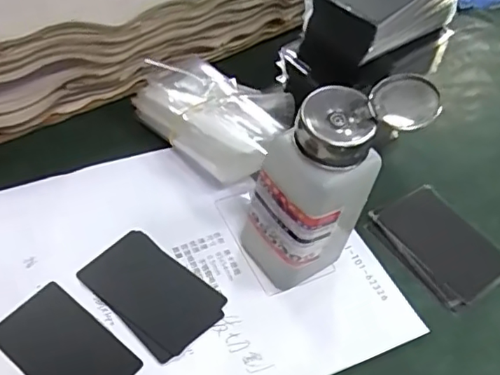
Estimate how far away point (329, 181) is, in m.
0.302
